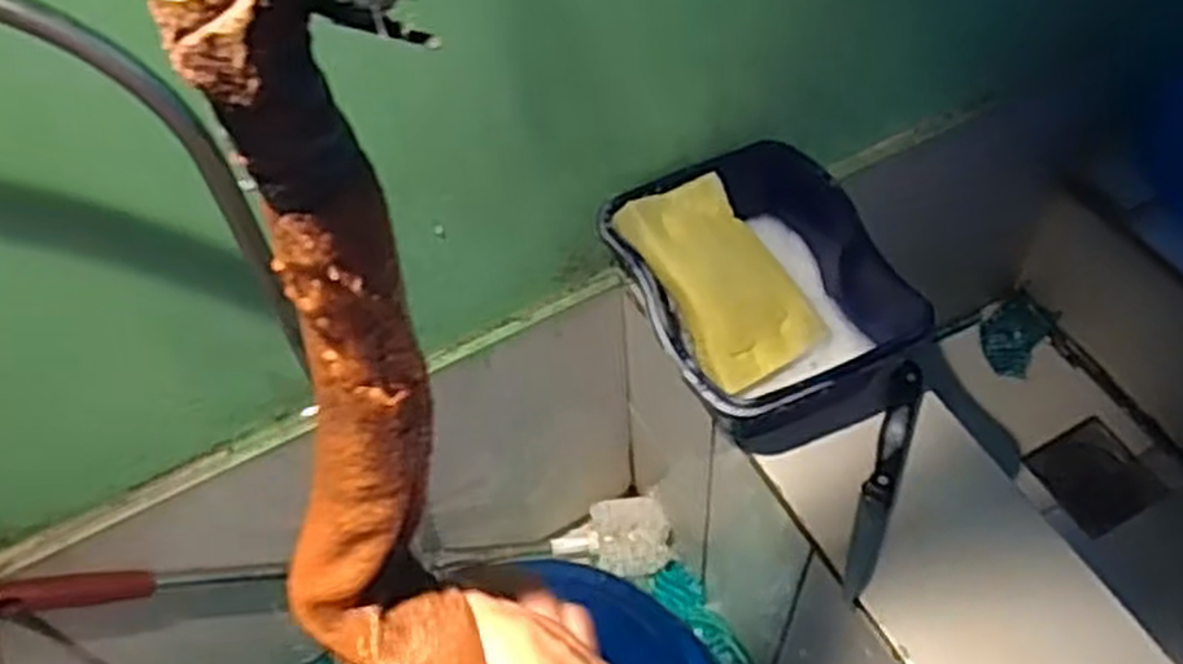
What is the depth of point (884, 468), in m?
0.634
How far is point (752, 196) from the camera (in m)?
0.631
